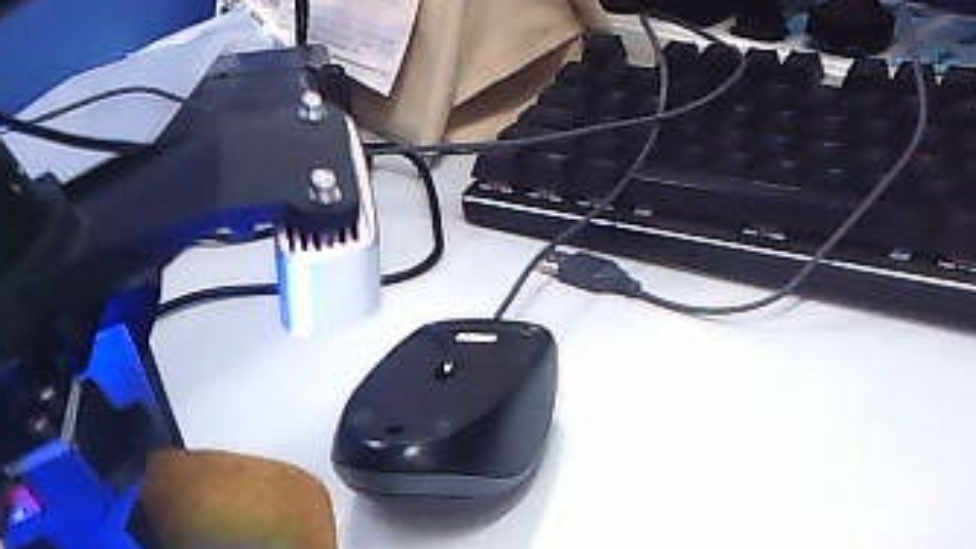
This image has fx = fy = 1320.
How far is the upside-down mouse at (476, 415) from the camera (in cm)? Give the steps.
Actual span ≈ 6.7 cm
Edge pixels: (348, 402), (551, 423)
Apparent span = √((551 - 348)² + (423 - 402)²) = 204 px
Depth = focal length × actual span / apparent span = 1320 × 6.7 / 204 = 43.4 cm
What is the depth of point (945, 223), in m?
0.47
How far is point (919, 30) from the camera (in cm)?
63.2
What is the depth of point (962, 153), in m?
0.50
